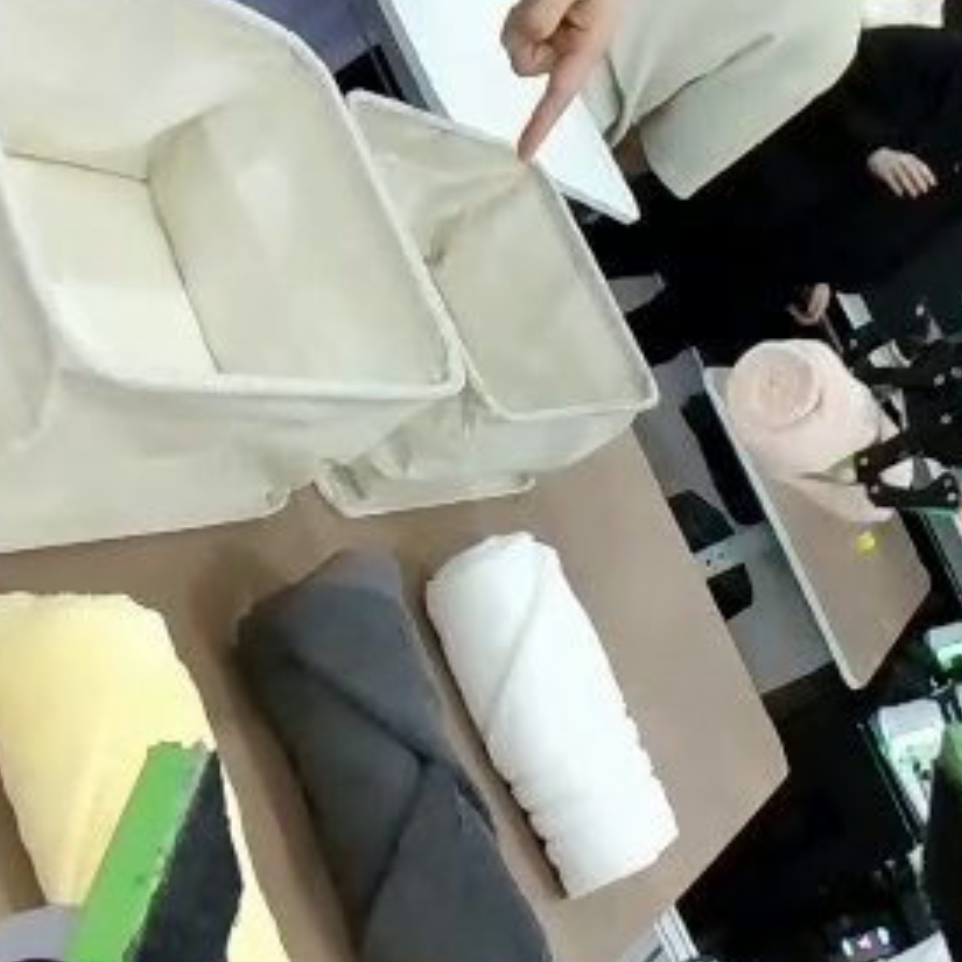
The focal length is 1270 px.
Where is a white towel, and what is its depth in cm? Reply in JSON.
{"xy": [522, 648], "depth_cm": 69.4}
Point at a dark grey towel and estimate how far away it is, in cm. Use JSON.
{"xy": [330, 648], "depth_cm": 53.4}
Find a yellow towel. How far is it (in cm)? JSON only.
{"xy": [82, 683], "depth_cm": 40.1}
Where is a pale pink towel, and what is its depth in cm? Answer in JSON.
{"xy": [834, 414], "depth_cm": 75.1}
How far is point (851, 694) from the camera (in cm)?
204.8
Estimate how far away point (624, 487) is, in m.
1.137
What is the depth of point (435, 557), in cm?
77.6
